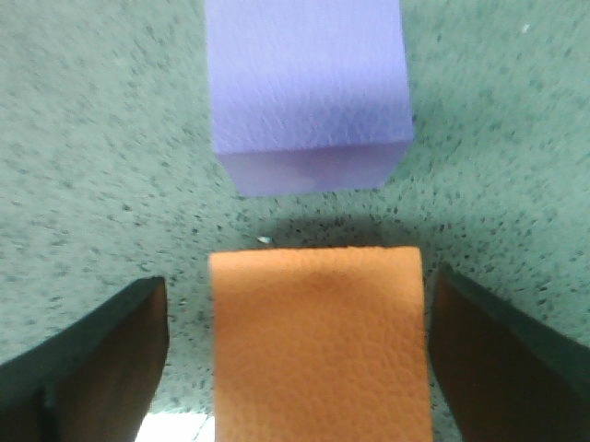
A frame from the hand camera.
[INFO] point (315,81) distance from viewpoint: 13.8 centimetres
[INFO] nearer item, point (262,103) vs point (206,166): point (262,103)
[INFO] point (32,398) or point (407,143) in front: point (32,398)
